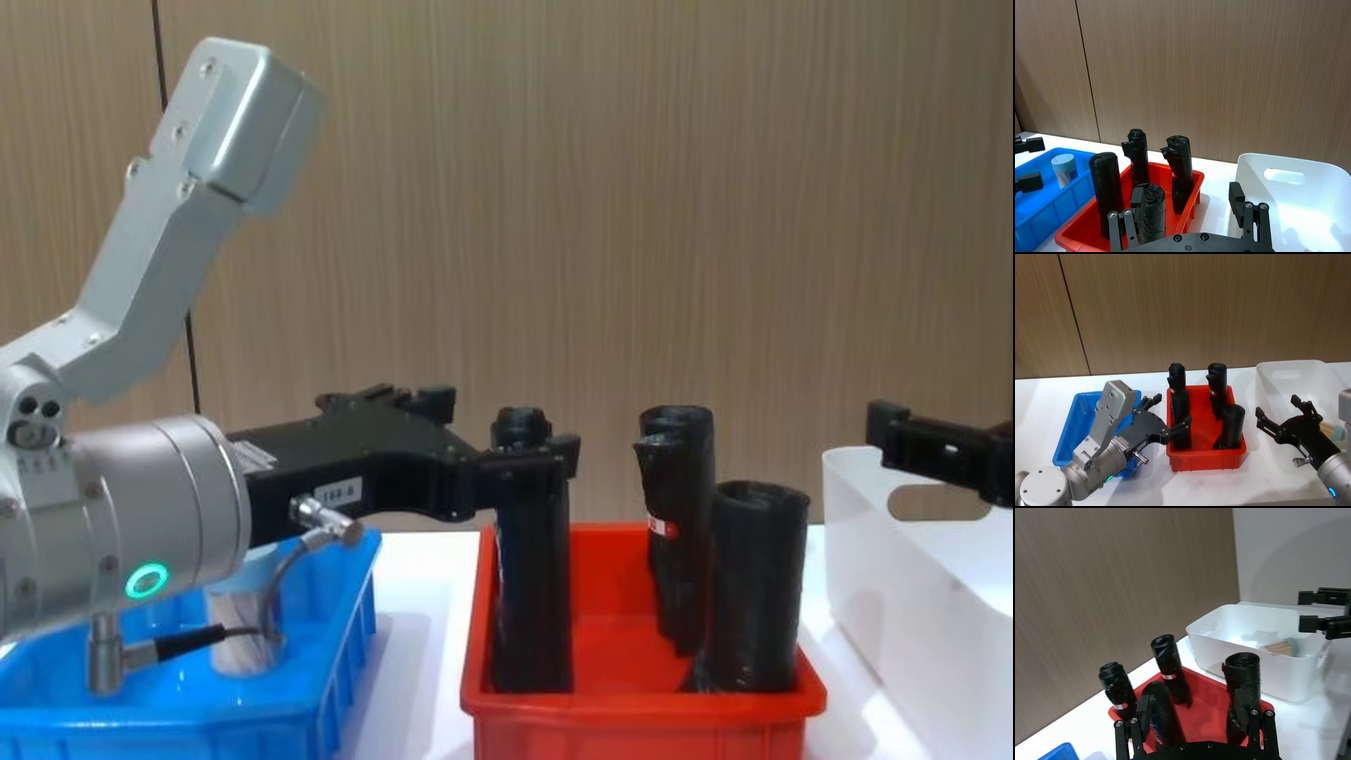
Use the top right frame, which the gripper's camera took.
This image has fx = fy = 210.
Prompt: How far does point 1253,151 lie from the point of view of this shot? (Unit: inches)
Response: approximately 23.7 in

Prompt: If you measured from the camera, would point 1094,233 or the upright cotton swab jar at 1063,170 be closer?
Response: point 1094,233

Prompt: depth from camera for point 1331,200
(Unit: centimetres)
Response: approximately 40.4 cm

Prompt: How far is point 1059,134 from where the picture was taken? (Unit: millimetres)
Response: approximately 806 mm

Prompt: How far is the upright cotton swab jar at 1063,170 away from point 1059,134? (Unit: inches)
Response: approximately 15.7 in

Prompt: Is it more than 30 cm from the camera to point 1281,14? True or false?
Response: true

